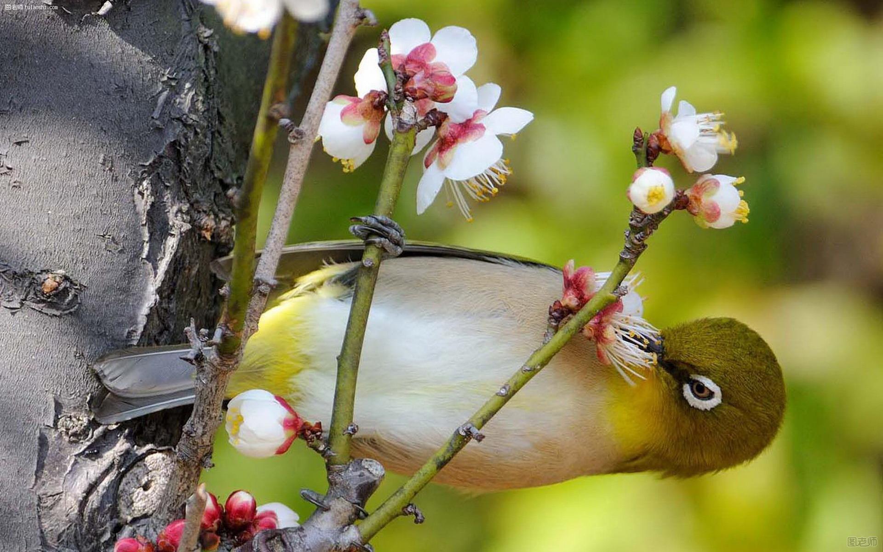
What depth would a depth sensor at the camera report for point column 458, row 291?
About 8.2 inches.

Quick one: depth of the bird at column 469, row 362?
About 7.8 inches.

Find out if point column 485, row 147 is farther than 3 inches from the camera
Yes.

Work out how far point column 458, row 291 is from the bird at column 469, row 362.
About 0.6 inches.

what depth is point column 488, row 470 at
About 7.9 inches.

What's the camera depth reading for point column 149, row 75?
About 7.5 inches.

